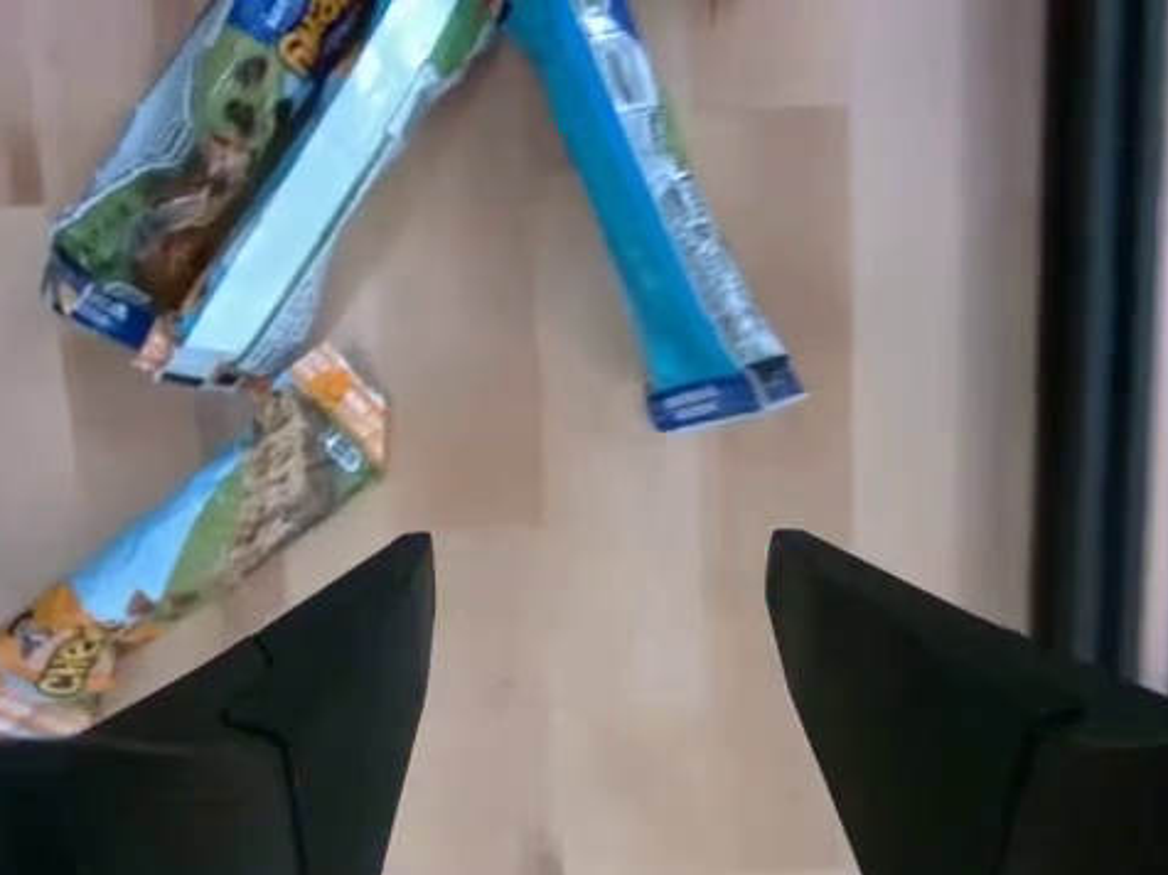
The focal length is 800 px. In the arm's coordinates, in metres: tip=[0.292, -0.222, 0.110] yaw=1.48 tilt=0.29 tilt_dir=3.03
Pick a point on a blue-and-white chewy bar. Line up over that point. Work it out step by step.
Blue-and-white chewy bar: at (721, 372)
Going straight down, the gripper lands at: (579, 472)
Error right in the picture ≈ 0.035 m
Error up in the picture ≈ 0.028 m
Picture right, in the arm's axes = (cos(yaw), sin(yaw)) = (cos(1.48), sin(1.48)) = (0.091, 0.996)
Picture up, in the arm's axes = (-sin(yaw), cos(yaw)) = (-0.996, 0.091)
Move = error right × picture right + error up × picture up = 0.035 × (0.091, 0.996) + 0.028 × (-0.996, 0.091) = (-0.025, 0.037) m
Goal = tip + move = (0.292, -0.222) + (-0.025, 0.037) = (0.267, -0.185) m
Length of the move = √((-0.025)² + 0.037²) = 0.045 m
Already lined up (within 0.02 m)? 0.045 ≥ 0.02, so no
